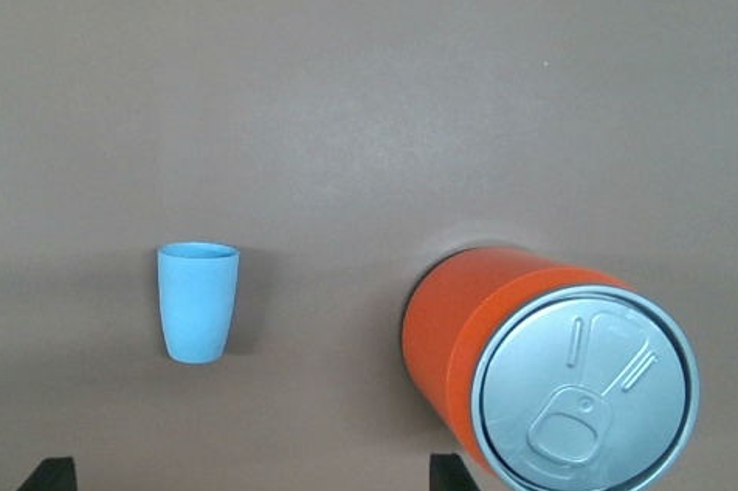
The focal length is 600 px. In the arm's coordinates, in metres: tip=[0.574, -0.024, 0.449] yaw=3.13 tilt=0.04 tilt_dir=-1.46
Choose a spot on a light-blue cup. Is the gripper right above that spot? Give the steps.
Light-blue cup: at (199, 271)
Spot straight below the gripper: (281, 270)
Offset right in the image: about -0.074 m
Offset up in the image: about 0.007 m
Image right, in the arm's axes = (cos(yaw), sin(yaw)) = (cos(3.13), sin(3.13)) = (-1.000, 0.012)
Image up, in the arm's axes = (-sin(yaw), cos(yaw)) = (-0.012, -1.000)
Move = offset right * image right + offset up * image up = -0.074 * (-1.000, 0.012) + 0.007 * (-0.012, -1.000) = (0.074, -0.008) m
New position = tip + move = (0.574, -0.024) + (0.074, -0.008) = (0.648, -0.032) m
Length of the move = sqrt(0.074^2 + (-0.008)^2) = 0.074 m
Lined up (within 0.02 m)? 0.074 >= 0.02, so no
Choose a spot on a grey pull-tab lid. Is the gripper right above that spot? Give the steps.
Grey pull-tab lid: at (588, 387)
Spot straight below the gripper: (281, 270)
Offset right in the image: about 0.223 m
Offset up in the image: about -0.065 m
Image right, in the arm's axes = (cos(yaw), sin(yaw)) = (cos(3.13), sin(3.13)) = (-1.000, 0.012)
Image up, in the arm's axes = (-sin(yaw), cos(yaw)) = (-0.012, -1.000)
Move = offset right * image right + offset up * image up = 0.223 * (-1.000, 0.012) + (-0.065) * (-0.012, -1.000) = (-0.222, 0.068) m
New position = tip + move = (0.574, -0.024) + (-0.222, 0.068) = (0.352, 0.044) m
Length of the move = sqrt((-0.222)^2 + 0.068^2) = 0.232 m
Lined up (within 0.02 m)? 0.232 >= 0.02, so no
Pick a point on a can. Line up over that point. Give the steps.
Can: at (560, 377)
Spot straight below the gripper: (281, 270)
Offset right in the image: about 0.203 m
Offset up in the image: about -0.057 m
Image right, in the arm's axes = (cos(yaw), sin(yaw)) = (cos(3.13), sin(3.13)) = (-1.000, 0.012)
Image up, in the arm's axes = (-sin(yaw), cos(yaw)) = (-0.012, -1.000)
Move = offset right * image right + offset up * image up = 0.203 * (-1.000, 0.012) + (-0.057) * (-0.012, -1.000) = (-0.202, 0.059) m
New position = tip + move = (0.574, -0.024) + (-0.202, 0.059) = (0.372, 0.035) m
Length of the move = sqrt((-0.202)^2 + 0.059^2) = 0.210 m
Already lined up (within 0.02 m)? 0.210 >= 0.02, so no
